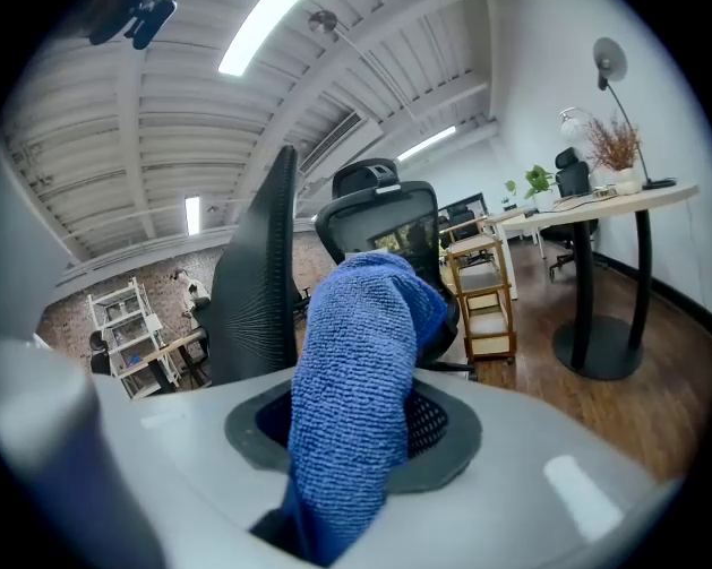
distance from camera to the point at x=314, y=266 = 5.38 m
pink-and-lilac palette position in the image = not in frame
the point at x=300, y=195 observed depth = 3.53 m
